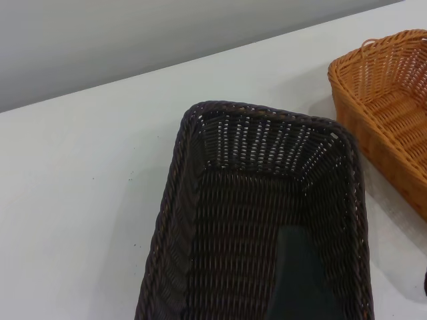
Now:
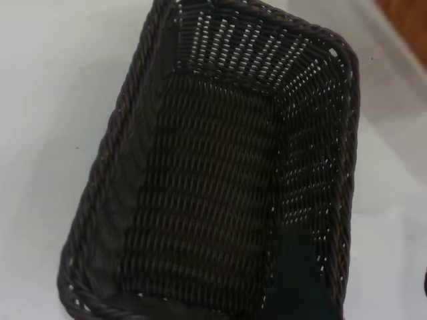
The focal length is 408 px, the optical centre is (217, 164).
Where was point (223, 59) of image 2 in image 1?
[244, 154]
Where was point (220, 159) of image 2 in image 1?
[253, 238]
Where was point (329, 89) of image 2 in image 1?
[336, 165]
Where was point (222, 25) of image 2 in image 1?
[238, 129]
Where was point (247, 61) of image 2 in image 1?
[264, 152]
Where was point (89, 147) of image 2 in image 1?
[143, 243]
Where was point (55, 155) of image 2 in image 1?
[117, 253]
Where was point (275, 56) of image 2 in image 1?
[287, 145]
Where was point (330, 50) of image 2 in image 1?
[331, 134]
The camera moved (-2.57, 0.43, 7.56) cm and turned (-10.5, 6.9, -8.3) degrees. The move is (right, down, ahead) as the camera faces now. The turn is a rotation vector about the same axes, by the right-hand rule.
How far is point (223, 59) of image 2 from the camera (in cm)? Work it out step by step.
Match in image 1: (244, 154)
Lens distortion: small
With the camera's turn undone = (244, 154) rotated by (10.5, -6.9, 8.3) degrees = (202, 79)
Disparity in x = 202 - 223 = -21 px
Pixels from centre = 202 - 217 = -15 px
Depth = (focal length · move right - pixels from centre · move ahead) / disparity = (408 · (-2.57) - (-15) · 7.56) / (-21) = (-1048.56 - (-113.4)) / (-21) = -935.16 / (-21) = 44.5 cm
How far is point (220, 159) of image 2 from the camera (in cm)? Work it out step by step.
Match in image 1: (253, 238)
Lens distortion: small
With the camera's turn undone = (253, 238) rotated by (10.5, -6.9, 8.3) degrees = (198, 163)
Disparity in x = 198 - 220 = -22 px
Pixels from centre = 198 - 217 = -19 px
Depth = (focal length · move right - pixels from centre · move ahead) / disparity = (408 · (-2.57) - (-19) · 7.56) / (-22) = (-1048.56 - (-143.64)) / (-22) = -904.92 / (-22) = 41.1 cm
